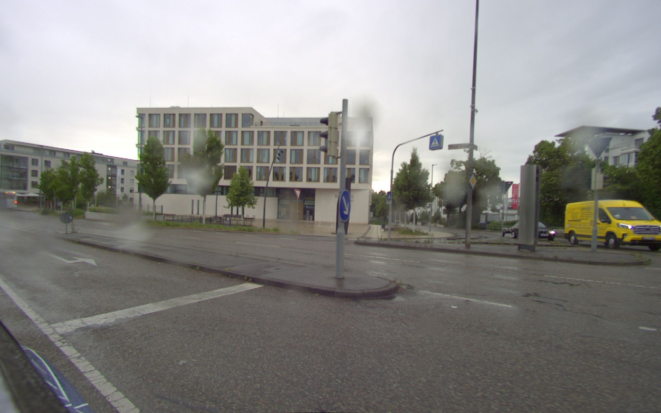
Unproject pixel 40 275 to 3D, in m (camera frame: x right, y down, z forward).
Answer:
(-6.29, 1.52, 7.58)

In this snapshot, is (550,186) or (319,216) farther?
(319,216)

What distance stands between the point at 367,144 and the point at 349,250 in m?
52.2

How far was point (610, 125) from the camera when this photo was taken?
5276 centimetres

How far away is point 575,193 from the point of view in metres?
37.3

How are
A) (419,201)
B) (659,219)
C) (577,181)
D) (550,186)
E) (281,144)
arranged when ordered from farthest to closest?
1. (281,144)
2. (550,186)
3. (577,181)
4. (419,201)
5. (659,219)

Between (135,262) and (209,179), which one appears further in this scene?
(209,179)

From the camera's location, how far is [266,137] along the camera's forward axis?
65.1 metres

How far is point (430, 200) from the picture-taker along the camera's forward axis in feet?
98.4

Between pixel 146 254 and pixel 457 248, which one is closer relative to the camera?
pixel 146 254

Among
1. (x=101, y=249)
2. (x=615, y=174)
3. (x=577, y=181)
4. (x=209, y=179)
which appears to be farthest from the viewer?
(x=577, y=181)

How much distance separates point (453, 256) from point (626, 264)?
14.0ft

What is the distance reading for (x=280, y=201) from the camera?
68326 mm

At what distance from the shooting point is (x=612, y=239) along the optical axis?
16376mm

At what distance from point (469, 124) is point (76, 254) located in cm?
1417

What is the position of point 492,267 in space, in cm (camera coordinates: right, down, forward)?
(415, 150, 854)

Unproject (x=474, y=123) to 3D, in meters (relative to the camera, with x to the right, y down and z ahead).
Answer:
(5.60, -2.98, 12.93)

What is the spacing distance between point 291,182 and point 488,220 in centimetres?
3934

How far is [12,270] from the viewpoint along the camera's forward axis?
8.18 m

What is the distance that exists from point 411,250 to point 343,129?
22.6ft

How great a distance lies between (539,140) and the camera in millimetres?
42023

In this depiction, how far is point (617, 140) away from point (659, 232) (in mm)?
50775

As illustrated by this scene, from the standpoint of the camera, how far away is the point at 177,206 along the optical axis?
67663 mm
